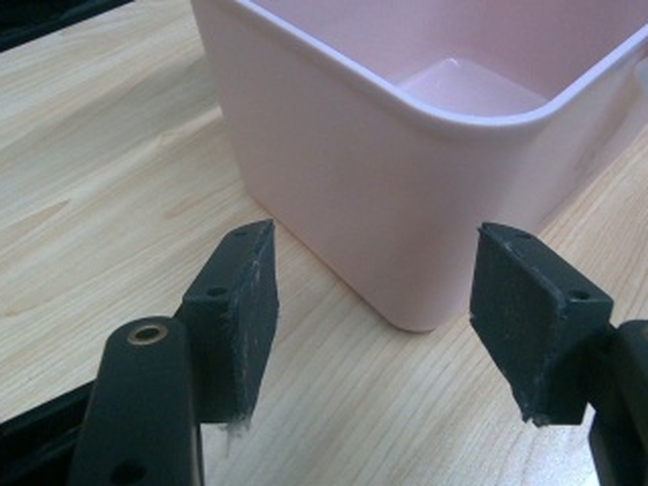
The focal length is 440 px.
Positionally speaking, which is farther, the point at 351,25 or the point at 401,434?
the point at 351,25

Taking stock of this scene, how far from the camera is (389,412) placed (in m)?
0.19

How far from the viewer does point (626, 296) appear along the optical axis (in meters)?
0.21

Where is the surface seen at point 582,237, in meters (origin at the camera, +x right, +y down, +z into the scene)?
(0.142, -0.003, 0.236)

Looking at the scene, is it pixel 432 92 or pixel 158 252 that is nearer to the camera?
pixel 158 252

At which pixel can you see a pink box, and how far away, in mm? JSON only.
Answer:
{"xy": [393, 132], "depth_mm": 103}

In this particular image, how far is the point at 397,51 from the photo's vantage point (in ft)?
1.01

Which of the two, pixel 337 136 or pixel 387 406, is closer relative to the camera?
pixel 337 136

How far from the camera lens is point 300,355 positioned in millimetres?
203

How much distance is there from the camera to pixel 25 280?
0.764 ft

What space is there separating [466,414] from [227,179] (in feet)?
0.61

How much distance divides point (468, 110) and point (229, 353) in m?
0.28

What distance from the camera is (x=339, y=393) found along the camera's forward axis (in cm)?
19.2

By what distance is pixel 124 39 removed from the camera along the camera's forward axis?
0.38 meters

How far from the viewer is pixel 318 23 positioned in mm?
250

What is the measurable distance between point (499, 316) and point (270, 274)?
0.05 metres

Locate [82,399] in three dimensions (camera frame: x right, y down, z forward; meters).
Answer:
(-0.038, 0.025, 0.070)

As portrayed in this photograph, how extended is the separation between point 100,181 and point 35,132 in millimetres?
76
